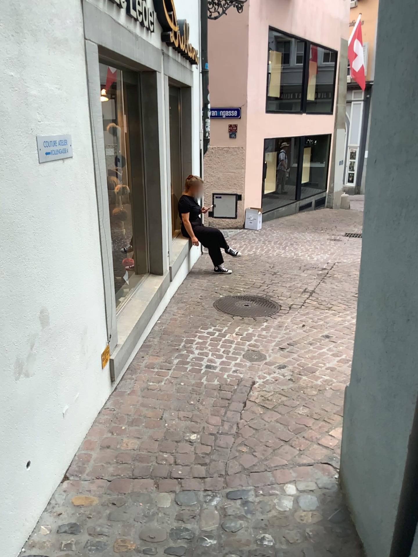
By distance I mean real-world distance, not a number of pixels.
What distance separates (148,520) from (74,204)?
5.13 feet

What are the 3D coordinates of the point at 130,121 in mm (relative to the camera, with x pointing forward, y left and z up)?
(4203, 703, 1367)

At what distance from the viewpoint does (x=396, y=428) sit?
1.60 m

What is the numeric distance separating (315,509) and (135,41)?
322 cm

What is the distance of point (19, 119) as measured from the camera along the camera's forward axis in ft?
5.77

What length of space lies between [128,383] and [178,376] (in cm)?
37

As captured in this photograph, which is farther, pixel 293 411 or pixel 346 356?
pixel 346 356

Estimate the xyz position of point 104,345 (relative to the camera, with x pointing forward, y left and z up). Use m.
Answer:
(3.03, 0.68, -0.48)

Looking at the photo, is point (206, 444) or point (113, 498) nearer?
point (113, 498)

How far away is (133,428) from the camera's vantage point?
274cm

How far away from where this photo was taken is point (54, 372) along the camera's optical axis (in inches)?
85.7

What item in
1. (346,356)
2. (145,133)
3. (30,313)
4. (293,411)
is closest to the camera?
(30,313)

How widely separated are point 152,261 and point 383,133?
3.33 m

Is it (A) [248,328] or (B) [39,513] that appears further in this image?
(A) [248,328]

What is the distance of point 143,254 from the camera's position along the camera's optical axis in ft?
15.2

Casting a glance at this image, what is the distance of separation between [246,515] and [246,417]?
801mm

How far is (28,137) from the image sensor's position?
1833 mm

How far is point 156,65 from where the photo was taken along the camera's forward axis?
4.10 metres

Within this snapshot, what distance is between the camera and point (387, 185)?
159 cm

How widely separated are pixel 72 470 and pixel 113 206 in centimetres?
241

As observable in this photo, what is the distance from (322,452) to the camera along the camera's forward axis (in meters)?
2.51

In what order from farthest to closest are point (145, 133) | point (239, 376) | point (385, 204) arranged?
point (145, 133) > point (239, 376) > point (385, 204)

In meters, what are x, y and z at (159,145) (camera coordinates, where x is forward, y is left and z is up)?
(4.38, 0.47, 1.20)
